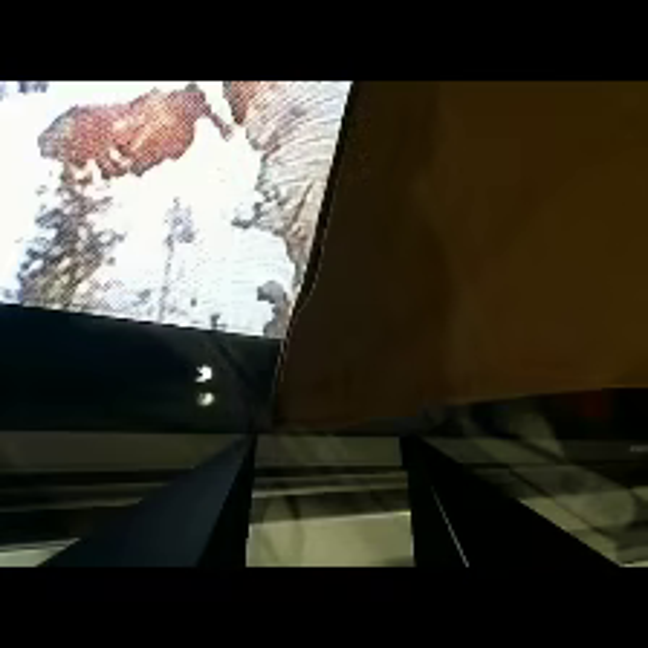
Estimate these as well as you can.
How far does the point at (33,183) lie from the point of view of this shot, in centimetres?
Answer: 13.1
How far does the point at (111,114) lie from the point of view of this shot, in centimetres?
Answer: 13.4
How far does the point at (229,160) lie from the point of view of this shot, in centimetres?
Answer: 14.9
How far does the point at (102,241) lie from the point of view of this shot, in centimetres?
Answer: 14.1
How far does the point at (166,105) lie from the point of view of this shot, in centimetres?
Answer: 13.8
